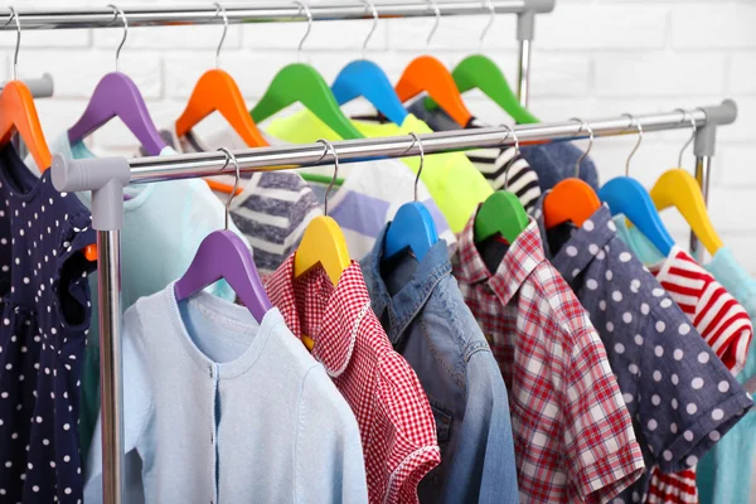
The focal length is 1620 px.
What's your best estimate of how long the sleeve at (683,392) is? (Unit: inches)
About 6.6 inches.
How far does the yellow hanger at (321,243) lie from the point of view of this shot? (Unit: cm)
About 156.0 centimeters.
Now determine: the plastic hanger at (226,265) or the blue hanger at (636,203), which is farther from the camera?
The blue hanger.
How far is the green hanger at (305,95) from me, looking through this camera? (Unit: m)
About 1.850 meters.
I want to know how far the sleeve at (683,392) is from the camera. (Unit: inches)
About 63.9 inches.
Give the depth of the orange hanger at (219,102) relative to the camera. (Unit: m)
About 1.819 meters.
